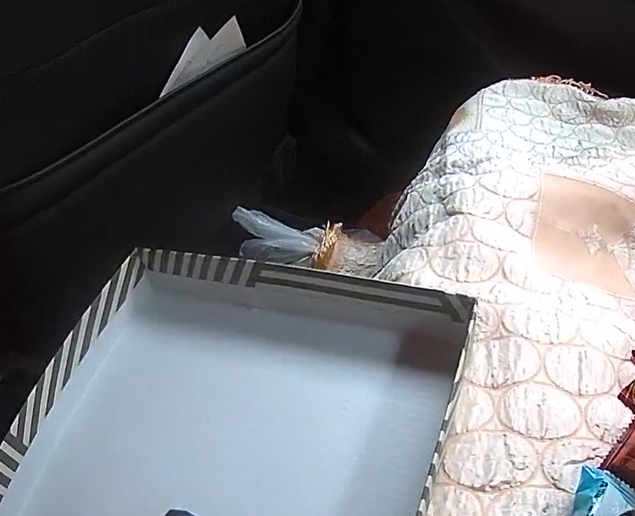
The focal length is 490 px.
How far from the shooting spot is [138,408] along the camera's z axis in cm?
25.9

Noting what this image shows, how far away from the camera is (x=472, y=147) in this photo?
416 mm

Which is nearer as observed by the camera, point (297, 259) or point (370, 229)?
point (297, 259)

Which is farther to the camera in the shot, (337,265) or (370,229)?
(370,229)

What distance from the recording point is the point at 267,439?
22.9 cm

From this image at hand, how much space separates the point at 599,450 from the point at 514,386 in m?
0.06

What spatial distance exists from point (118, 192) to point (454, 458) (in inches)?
11.27

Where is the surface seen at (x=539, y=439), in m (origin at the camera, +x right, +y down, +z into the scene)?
(0.105, 0.084, 0.200)

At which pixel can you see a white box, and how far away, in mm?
[223, 431], 238 mm

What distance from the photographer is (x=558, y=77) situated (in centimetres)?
52.1

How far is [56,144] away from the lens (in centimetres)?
27.5

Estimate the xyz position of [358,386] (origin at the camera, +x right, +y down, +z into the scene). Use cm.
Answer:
(2.1, 6.6, 24.4)

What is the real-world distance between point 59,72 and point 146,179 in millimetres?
125

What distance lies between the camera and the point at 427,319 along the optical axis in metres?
0.25

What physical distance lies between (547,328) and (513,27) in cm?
49.0

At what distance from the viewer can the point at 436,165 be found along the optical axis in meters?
0.42

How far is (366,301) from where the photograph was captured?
0.26 meters

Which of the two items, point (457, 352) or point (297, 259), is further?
point (297, 259)
